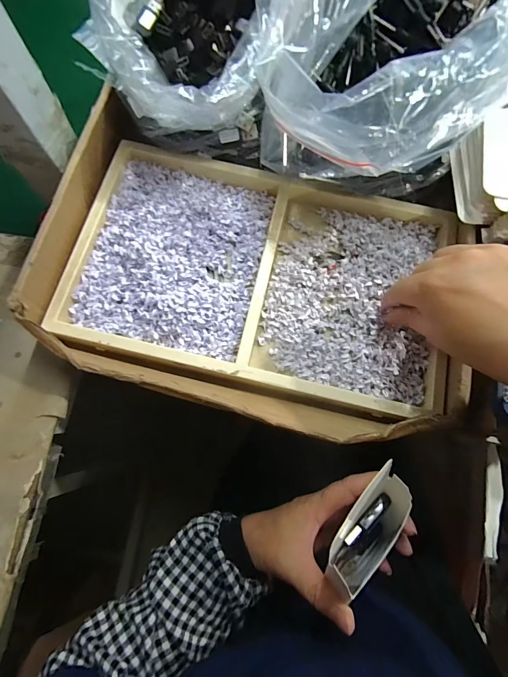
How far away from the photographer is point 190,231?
0.972ft

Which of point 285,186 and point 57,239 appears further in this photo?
point 285,186

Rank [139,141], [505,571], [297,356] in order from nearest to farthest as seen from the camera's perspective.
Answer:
[297,356] < [139,141] < [505,571]

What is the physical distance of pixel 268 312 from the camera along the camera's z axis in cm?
29.1

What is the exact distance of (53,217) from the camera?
25.8cm

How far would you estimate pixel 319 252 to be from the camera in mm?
311

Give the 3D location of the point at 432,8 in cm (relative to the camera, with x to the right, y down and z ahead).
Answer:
(15.5, -28.6, 28.9)

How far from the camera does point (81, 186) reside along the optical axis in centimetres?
28.5

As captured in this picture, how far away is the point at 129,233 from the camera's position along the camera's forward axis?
290mm

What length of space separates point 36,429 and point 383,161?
1.112ft

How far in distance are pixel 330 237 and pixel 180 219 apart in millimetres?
140

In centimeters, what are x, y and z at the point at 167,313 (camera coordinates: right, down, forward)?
(-7.0, -2.0, 27.0)

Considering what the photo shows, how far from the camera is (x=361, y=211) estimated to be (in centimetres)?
32.1

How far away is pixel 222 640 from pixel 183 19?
0.563 meters

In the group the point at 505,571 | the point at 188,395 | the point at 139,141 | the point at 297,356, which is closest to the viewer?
the point at 188,395

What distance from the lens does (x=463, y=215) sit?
0.267 meters

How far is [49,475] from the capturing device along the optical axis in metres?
0.284

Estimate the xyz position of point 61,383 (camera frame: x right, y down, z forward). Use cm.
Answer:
(-16.5, 3.8, 28.6)

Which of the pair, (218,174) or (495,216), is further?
(218,174)

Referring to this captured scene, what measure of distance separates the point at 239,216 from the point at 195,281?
7.8cm

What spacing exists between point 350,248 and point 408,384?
0.134m

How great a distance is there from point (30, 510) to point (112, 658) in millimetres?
127

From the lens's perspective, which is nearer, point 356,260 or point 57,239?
point 57,239
